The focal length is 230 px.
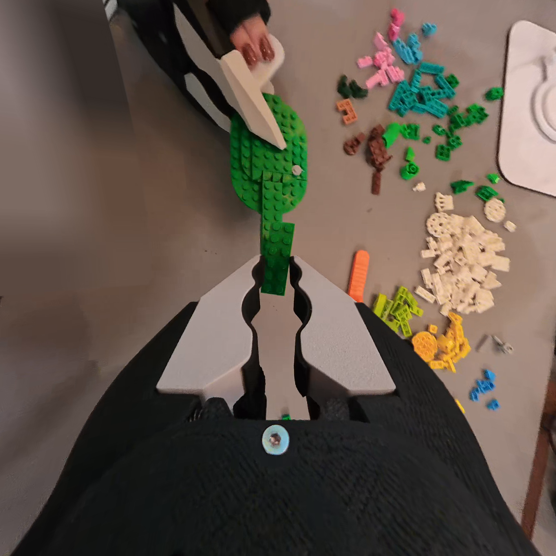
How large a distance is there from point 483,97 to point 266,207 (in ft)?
1.126

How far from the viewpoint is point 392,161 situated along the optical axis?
268mm

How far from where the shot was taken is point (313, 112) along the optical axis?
253mm

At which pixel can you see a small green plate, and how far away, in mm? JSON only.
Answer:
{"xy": [276, 258], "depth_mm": 152}

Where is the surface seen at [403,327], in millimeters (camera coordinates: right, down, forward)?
(138, 54, 256)

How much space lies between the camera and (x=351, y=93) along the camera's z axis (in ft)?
0.853

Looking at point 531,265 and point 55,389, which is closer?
point 55,389

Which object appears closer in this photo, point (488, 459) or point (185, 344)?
point (185, 344)

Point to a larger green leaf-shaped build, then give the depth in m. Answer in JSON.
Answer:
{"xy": [269, 156], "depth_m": 0.180}

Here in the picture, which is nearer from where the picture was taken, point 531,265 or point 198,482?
point 198,482

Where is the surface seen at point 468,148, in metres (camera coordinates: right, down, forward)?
(0.236, -0.160, 0.288)

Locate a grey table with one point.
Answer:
(90,210)

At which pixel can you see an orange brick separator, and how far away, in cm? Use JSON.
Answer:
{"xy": [358, 275], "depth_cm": 24.7}

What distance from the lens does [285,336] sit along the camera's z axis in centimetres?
23.6

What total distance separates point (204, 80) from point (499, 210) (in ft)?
1.160

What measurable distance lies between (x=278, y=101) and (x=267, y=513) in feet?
0.768

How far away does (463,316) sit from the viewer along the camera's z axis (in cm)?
27.4

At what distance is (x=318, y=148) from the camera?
0.252 meters

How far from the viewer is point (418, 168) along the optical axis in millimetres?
260

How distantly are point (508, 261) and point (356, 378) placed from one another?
34.0 centimetres

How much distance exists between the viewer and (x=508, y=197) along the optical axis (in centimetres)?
29.5
